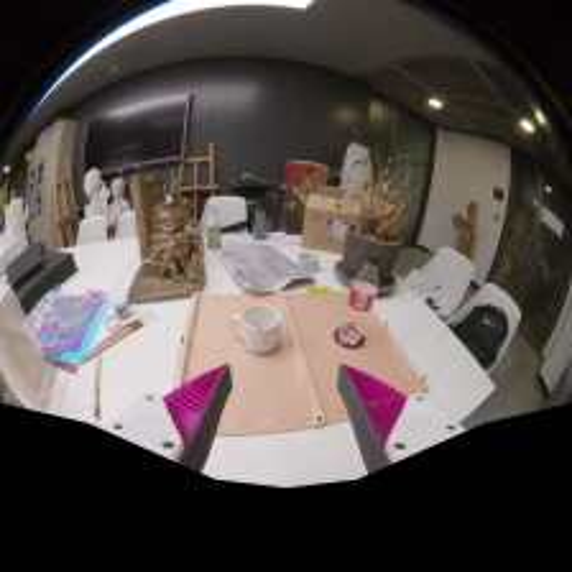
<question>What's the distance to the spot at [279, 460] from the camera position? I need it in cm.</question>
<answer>28.9 cm</answer>
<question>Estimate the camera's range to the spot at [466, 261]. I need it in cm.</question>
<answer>116.2 cm</answer>
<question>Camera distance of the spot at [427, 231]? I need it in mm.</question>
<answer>3592 mm</answer>
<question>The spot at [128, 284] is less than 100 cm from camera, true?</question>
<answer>yep</answer>
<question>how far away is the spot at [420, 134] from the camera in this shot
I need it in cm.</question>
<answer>263.8 cm</answer>
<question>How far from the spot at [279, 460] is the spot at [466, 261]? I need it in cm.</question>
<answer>159.3 cm</answer>
